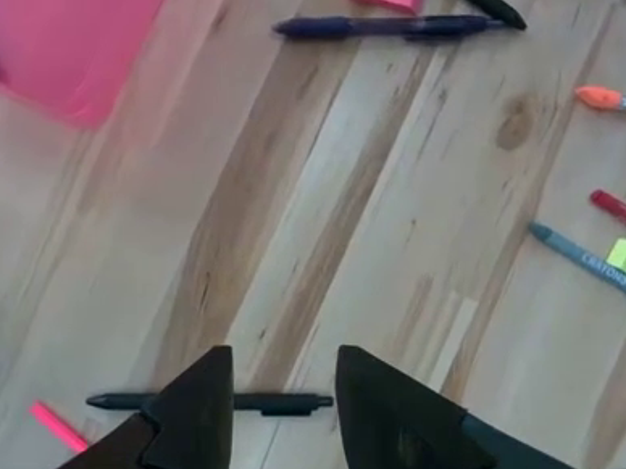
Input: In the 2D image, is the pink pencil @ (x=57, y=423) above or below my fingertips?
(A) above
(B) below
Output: (B)
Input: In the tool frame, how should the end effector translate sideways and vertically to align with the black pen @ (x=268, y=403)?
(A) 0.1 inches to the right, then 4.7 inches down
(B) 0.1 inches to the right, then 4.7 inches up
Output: (A)
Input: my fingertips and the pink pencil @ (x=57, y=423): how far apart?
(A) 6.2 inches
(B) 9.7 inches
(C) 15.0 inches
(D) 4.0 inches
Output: (B)
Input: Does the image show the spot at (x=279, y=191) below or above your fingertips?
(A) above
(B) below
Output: (A)
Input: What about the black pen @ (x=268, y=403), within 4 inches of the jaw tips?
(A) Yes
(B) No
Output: (B)
